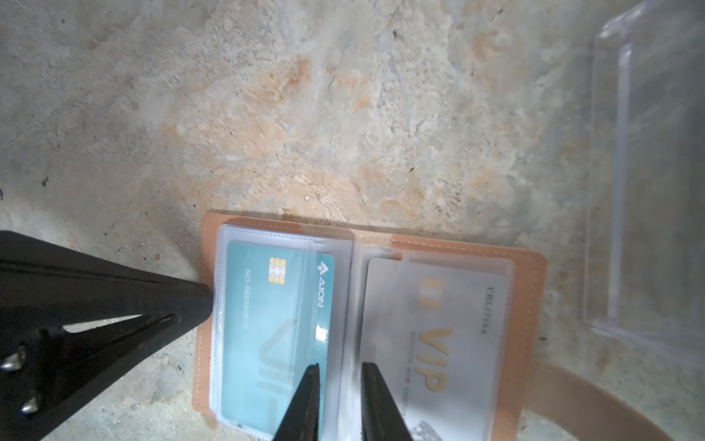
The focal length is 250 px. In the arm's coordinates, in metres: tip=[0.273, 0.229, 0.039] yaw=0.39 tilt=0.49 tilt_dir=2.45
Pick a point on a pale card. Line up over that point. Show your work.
Pale card: pixel (438, 325)
Spot straight below the gripper: (357, 342)
Gap right in the image: about 0.038 m
Gap up in the image: about 0.011 m
Image right, in the arm's axes = (cos(yaw), sin(yaw)) = (cos(0.39), sin(0.39)) = (0.925, 0.380)
Image up, in the arm's axes = (-sin(yaw), cos(yaw)) = (-0.380, 0.925)
Move = gap right * image right + gap up * image up = 0.038 * (0.925, 0.380) + 0.011 * (-0.380, 0.925) = (0.031, 0.025) m
Goal = tip + move = (0.273, 0.229) + (0.031, 0.025) = (0.304, 0.254) m
Length of the move = sqrt(0.031^2 + 0.025^2) = 0.040 m
Lined up before moving (within 0.02 m)? 0.040 >= 0.02, so no
